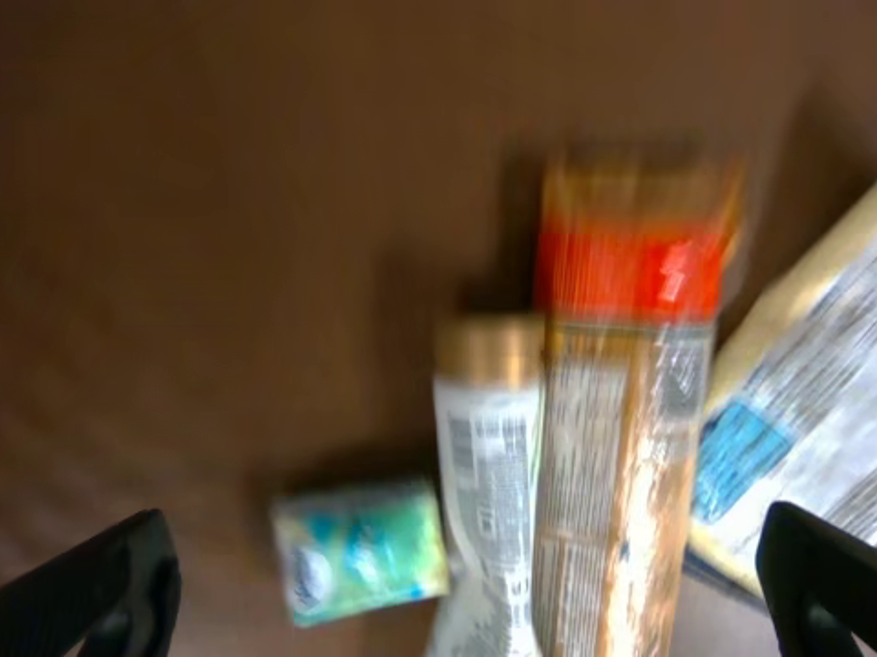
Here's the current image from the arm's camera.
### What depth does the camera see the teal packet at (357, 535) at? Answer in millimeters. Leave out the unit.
271

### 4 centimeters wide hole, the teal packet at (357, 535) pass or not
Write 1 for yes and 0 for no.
0

